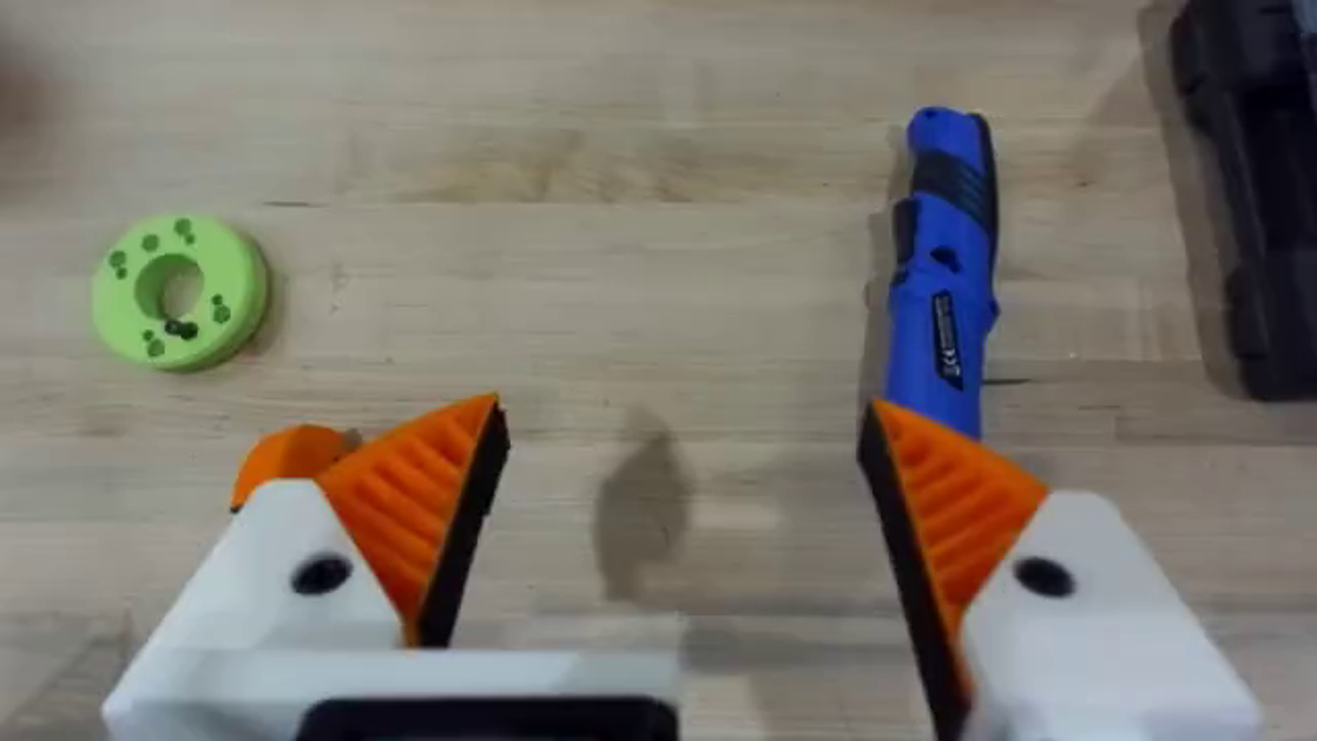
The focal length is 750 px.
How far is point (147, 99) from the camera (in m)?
0.454
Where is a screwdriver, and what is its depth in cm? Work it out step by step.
Pixel: (937, 268)
Edge pixels: (896, 271), (993, 273)
Apparent size = √((993 - 896)² + (273 - 271)²) = 97 px
True size ≈ 4.8 cm
Distance from the camera = focal length × true size / apparent size = 750 × 4.8 / 97 = 37.1 cm
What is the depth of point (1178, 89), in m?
0.439
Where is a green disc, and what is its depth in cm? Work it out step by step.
Pixel: (180, 293)
Edge pixels: (91, 293), (270, 293)
Apparent size = 270 - 91 = 179 px
True size ≈ 9.3 cm
Distance from the camera = focal length × true size / apparent size = 750 × 9.3 / 179 = 39.0 cm
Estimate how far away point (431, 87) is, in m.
0.452
